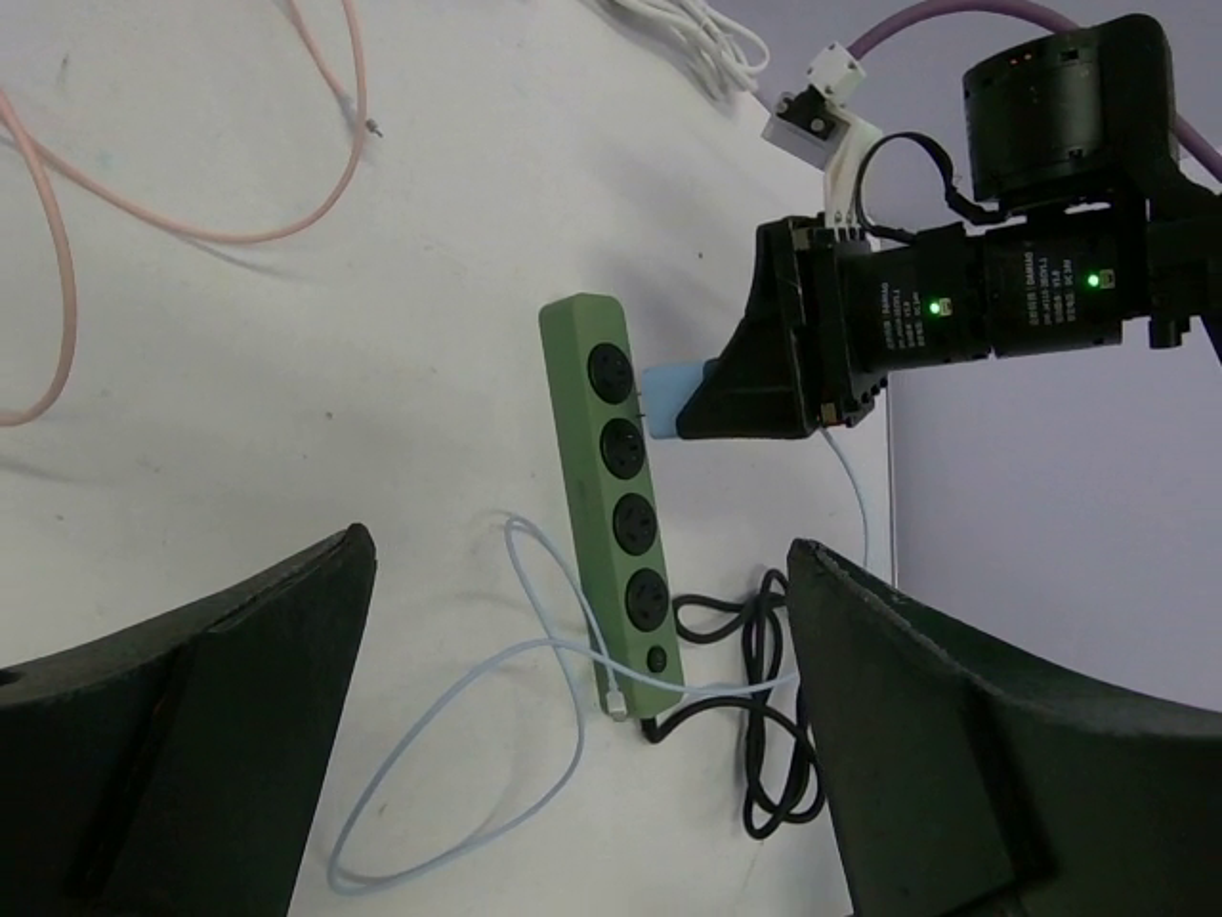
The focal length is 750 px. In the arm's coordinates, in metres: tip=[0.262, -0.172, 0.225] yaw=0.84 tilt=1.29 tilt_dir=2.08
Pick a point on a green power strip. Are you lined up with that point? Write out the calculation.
Green power strip: at (596, 405)
Spot straight below the gripper: (185, 598)
Offset right in the image ≈ 0.189 m
Offset up in the image ≈ 0.121 m
Image right, in the arm's axes = (cos(yaw), sin(yaw)) = (cos(0.84), sin(0.84)) = (0.667, 0.745)
Image up, in the arm's axes = (-sin(yaw), cos(yaw)) = (-0.745, 0.667)
Move = offset right × image right + offset up × image up = 0.189 × (0.667, 0.745) + 0.121 × (-0.745, 0.667) = (0.036, 0.222) m
Target = tip + move = (0.262, -0.172) + (0.036, 0.222) = (0.298, 0.050) m
Distance to move = √(0.036² + 0.222²) = 0.225 m
Lined up (within 0.02 m)? 0.225 ≥ 0.02, so no
